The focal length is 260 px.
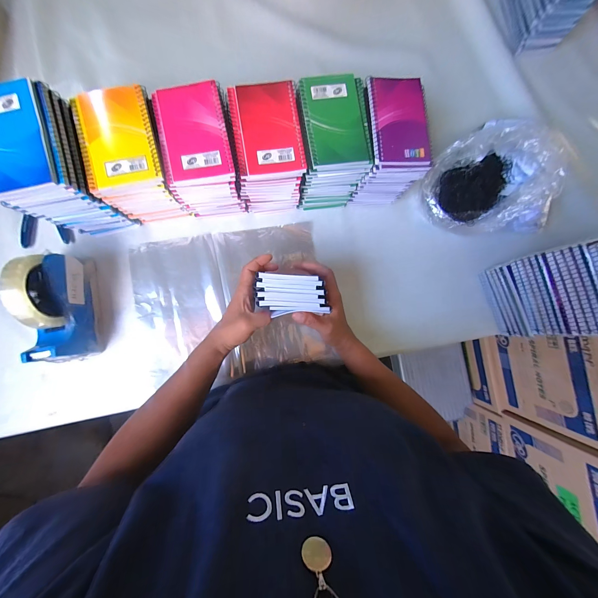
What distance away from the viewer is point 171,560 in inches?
5.88

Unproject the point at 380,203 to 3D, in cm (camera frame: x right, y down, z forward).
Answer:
(15.7, -18.3, 49.4)

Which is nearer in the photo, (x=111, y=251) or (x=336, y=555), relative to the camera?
(x=336, y=555)

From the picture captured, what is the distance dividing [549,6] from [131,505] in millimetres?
935

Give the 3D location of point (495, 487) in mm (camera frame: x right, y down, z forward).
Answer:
(174, 168, 228)

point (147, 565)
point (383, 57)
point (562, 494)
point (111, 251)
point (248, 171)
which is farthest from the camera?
point (562, 494)

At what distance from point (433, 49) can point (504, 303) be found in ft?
1.774

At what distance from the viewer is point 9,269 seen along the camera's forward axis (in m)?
0.320

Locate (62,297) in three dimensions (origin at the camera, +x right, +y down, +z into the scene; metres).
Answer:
(-0.341, -0.002, 0.370)

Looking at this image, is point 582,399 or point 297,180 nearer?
point 297,180

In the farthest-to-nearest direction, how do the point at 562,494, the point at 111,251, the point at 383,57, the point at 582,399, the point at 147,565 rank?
the point at 562,494, the point at 582,399, the point at 383,57, the point at 111,251, the point at 147,565

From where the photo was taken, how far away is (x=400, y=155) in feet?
1.215

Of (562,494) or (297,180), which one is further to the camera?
(562,494)

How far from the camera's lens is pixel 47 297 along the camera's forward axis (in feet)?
1.195

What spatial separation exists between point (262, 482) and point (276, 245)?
0.369 metres

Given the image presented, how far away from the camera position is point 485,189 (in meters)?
0.447

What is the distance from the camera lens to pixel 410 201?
0.502 metres

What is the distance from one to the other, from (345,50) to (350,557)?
0.773 meters

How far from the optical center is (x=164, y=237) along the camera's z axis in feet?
1.500

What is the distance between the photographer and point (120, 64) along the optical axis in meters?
0.475

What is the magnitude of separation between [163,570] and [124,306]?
1.302 feet

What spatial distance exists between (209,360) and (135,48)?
59.9 centimetres

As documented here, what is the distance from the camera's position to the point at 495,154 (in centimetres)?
44.8
